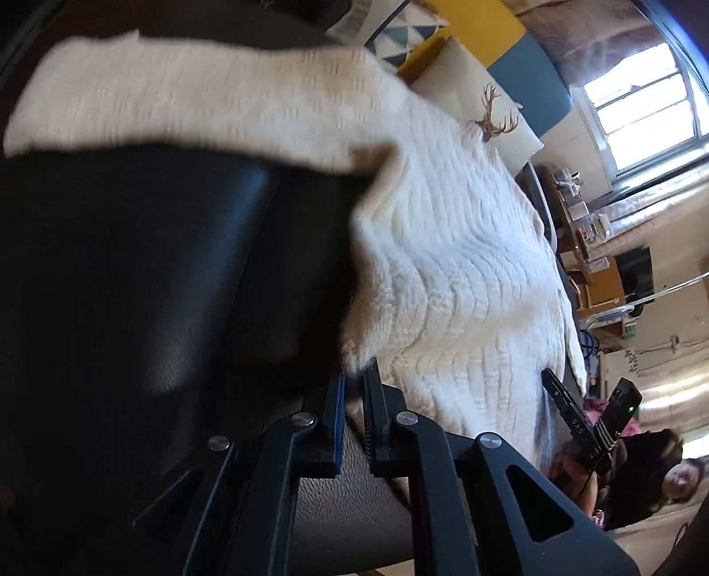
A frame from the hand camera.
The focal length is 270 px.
1. Give me the range from the camera to the surface at (318, 449). (Unit: centimeters) No need to be exact.
6 cm
2. Tell me the distance from the camera to the surface at (298, 438). (Unit: centimeters) No need to be exact.
6 cm
3. please estimate depth for the surface at (436, 434)
(Unit: centimeters) No need to be exact.
6 cm
4. depth of the surface at (235, 473)
(Unit: centimeters) No need to be exact.
5 cm
5. Say the depth of the surface at (317, 407). (Unit: centimeters) No need to be exact.
8 cm
6. What depth would a depth sensor at the camera report for the surface at (468, 443) in centimeters? No need to be exact.
6 cm
7. I want to know how far the surface at (395, 427) is from the camera. (Unit: centimeters) No need to be exact.
7 cm
8. In the actual world, the surface at (318, 449) is how far from the surface at (468, 443) in centimeters? No need to be exact.
4 cm
